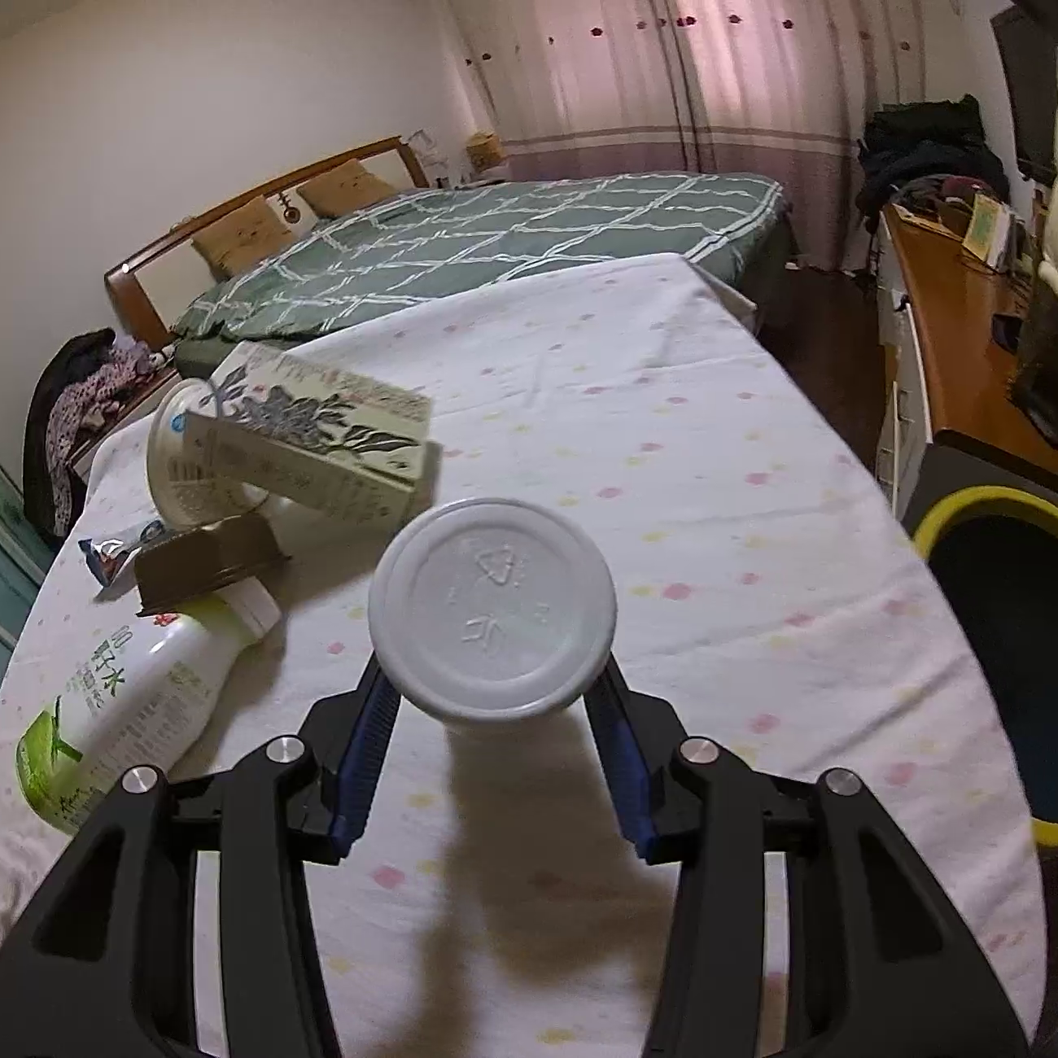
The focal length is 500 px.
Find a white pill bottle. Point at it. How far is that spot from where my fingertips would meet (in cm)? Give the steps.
Where the fingertips would meet: at (493, 669), depth ≈ 12.9 cm
White pill bottle: at (491, 609), depth ≈ 9.5 cm
Ahead = object depth - fingertip depth = 9.5 - 12.9 = -3.4 cm
Right of the fingertips ≈ -0.1 cm
Down from the fingertips ≈ -2.2 cm
Total distance = sqrt(ahead^2 + right^2 + down^2) = sqrt((-3.4)^2 + (-0.1)^2 + (-2.2)^2) = 4.1 cm
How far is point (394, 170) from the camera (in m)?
2.39
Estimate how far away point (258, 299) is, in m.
1.63
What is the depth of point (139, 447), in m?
0.42
